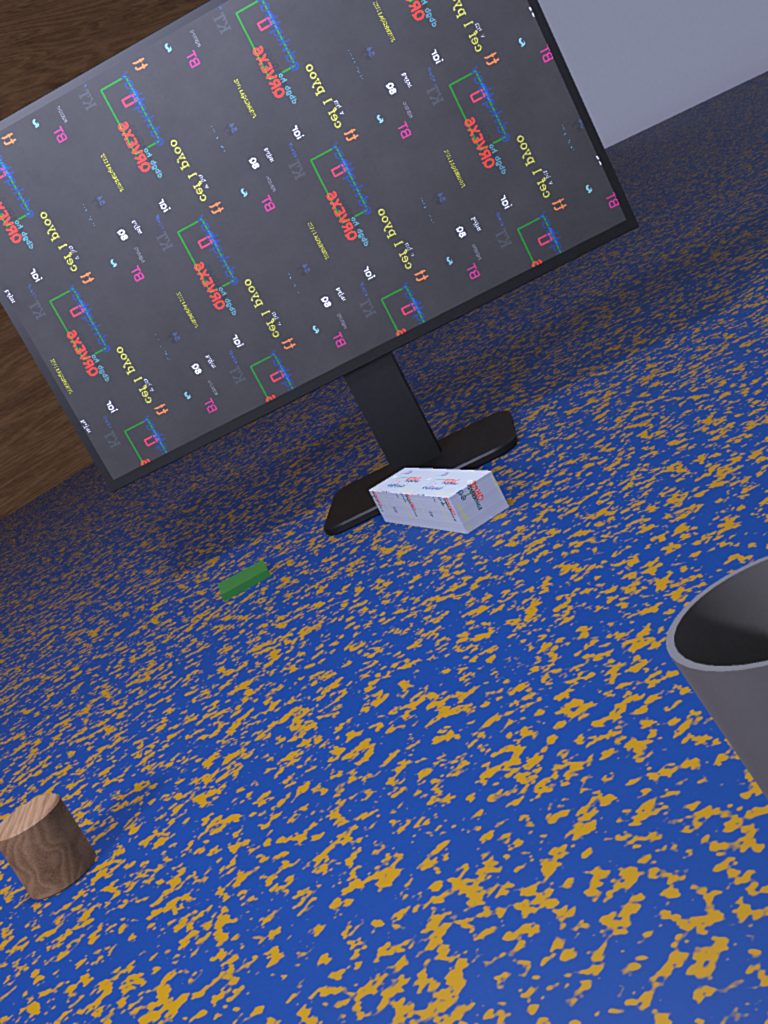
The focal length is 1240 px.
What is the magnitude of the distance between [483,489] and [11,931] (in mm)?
507

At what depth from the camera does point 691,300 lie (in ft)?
4.847

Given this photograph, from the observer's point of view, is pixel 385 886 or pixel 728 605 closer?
pixel 728 605

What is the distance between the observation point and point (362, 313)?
1.274m

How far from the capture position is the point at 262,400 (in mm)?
1304

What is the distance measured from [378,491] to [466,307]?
8.98 inches

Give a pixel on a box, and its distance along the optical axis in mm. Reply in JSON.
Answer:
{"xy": [440, 498], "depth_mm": 1047}

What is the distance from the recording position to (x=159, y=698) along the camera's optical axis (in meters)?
1.036

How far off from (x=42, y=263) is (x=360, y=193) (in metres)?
0.336

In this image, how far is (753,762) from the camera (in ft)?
1.390

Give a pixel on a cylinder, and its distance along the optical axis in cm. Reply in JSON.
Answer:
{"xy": [45, 846], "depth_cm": 75.2}

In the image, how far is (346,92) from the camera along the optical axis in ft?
3.989

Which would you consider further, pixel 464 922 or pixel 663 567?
pixel 663 567

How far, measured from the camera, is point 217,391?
4.278 ft

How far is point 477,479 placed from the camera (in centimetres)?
103.8

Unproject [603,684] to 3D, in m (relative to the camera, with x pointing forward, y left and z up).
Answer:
(0.660, -0.117, -0.092)

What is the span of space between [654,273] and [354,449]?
51.7 centimetres

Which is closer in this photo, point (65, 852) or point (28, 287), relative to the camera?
point (65, 852)

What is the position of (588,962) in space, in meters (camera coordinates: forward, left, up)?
(0.457, -0.076, -0.167)
